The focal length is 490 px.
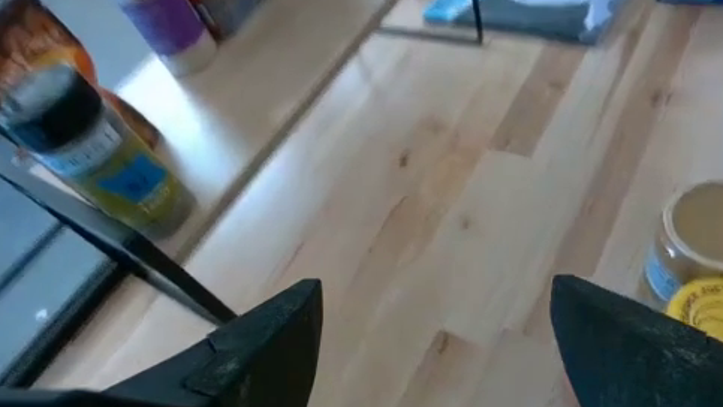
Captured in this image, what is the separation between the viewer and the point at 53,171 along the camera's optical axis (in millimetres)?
256

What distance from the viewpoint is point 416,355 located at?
0.364m

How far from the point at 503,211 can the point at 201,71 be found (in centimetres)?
28.1

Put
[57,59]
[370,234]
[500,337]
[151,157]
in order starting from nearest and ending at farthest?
1. [151,157]
2. [57,59]
3. [500,337]
4. [370,234]

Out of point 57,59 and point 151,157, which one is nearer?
point 151,157

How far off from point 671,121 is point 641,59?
0.089 m

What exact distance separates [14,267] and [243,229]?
5.983 feet

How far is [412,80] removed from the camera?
553mm

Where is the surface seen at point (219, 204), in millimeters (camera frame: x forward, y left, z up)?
(312, 90, -1)

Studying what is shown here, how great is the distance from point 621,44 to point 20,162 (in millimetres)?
542

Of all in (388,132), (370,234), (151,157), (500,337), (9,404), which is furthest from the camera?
(388,132)

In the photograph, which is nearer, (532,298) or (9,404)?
(9,404)

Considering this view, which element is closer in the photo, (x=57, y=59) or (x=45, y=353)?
(x=57, y=59)

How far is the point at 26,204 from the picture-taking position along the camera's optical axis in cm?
209.3

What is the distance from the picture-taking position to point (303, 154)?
0.534 meters

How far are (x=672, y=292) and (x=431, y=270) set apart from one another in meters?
0.183

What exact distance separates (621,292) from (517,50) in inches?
11.83

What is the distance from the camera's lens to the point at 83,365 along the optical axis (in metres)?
0.455

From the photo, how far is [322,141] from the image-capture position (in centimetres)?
53.8

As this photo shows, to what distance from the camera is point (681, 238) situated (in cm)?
24.3

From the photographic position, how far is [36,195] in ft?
1.089

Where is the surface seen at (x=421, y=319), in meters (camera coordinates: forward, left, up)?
(0.381, -0.048, -0.092)

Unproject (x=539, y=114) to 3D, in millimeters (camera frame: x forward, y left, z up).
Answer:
(466, -174, 87)
